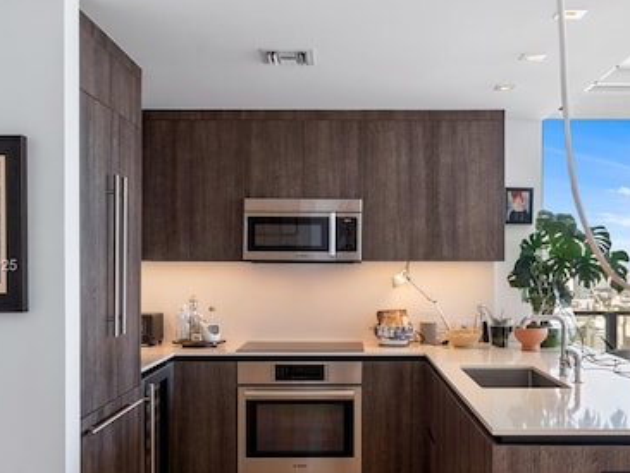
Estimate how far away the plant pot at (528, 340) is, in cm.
458.6
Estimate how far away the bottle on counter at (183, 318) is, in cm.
499.2
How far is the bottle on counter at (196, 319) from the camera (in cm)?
492.2
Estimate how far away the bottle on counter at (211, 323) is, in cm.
483.0
